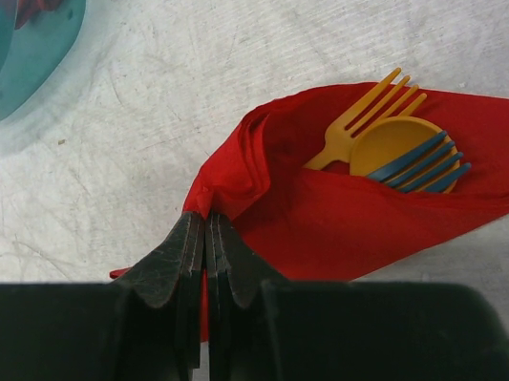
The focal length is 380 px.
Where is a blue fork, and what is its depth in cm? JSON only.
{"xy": [416, 161], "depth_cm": 15.7}
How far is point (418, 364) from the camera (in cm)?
2.9
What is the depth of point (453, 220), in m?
0.153
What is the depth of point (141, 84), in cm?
26.8
